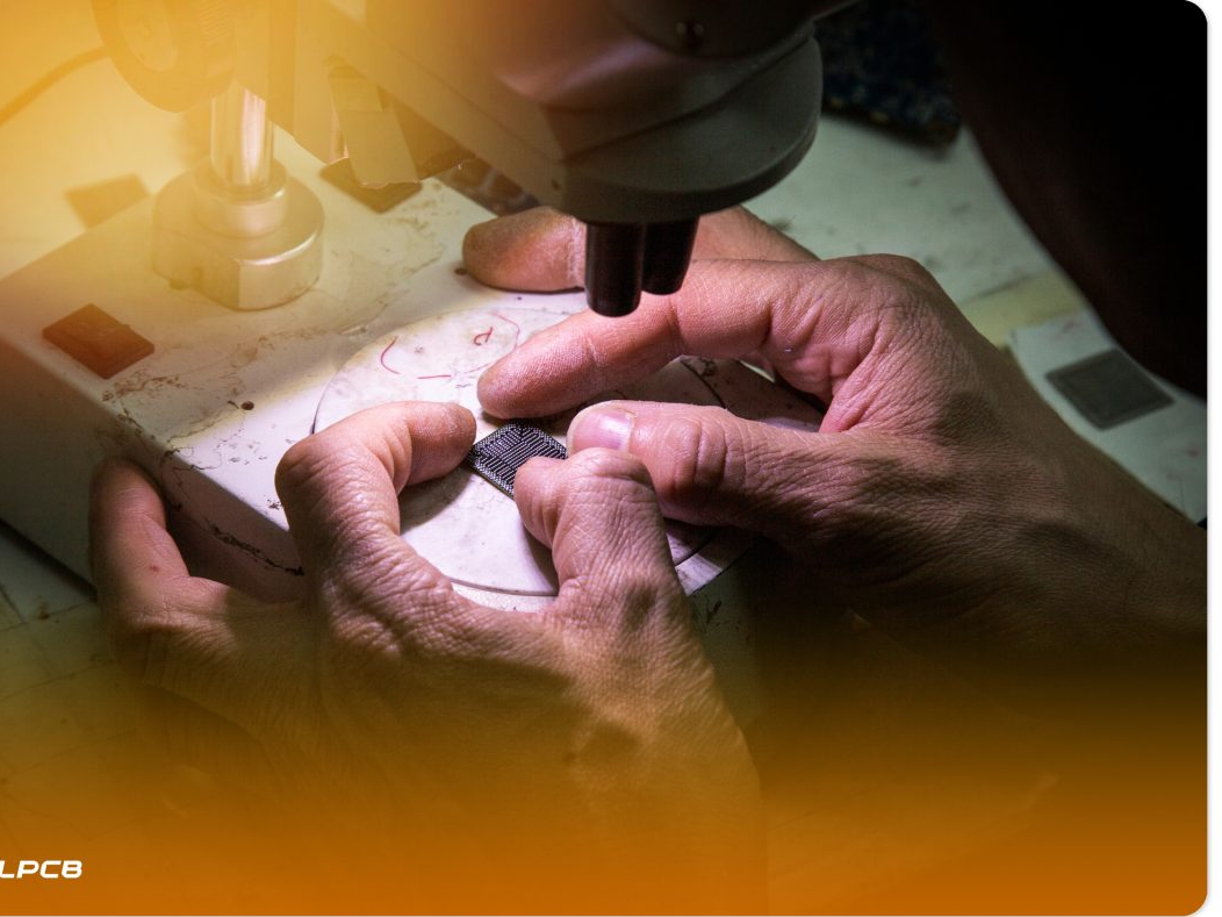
the black square component at column 1108, row 389 depth value:
45.7 centimeters
the circular white disc at column 464, row 495 depth value:
36.4 centimeters
the circular white disc at column 464, row 495 longest dimension:
9.2 centimeters
the black square component at column 1108, row 389 long side:
2.9 centimeters
